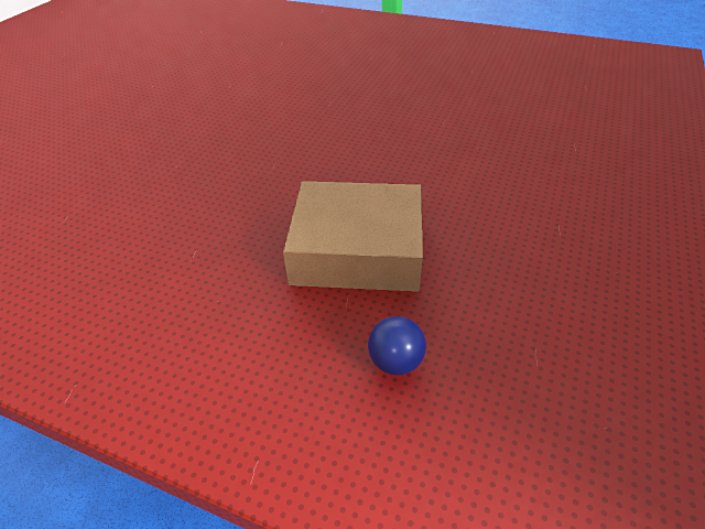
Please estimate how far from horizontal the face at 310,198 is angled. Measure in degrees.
About 0°.
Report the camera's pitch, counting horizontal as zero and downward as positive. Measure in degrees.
About 45°.
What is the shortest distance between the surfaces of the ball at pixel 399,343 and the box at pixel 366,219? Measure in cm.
About 5.1 centimetres.
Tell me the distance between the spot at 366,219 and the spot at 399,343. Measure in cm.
About 13.1 centimetres.
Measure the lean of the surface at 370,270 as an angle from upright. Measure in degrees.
About 0°.
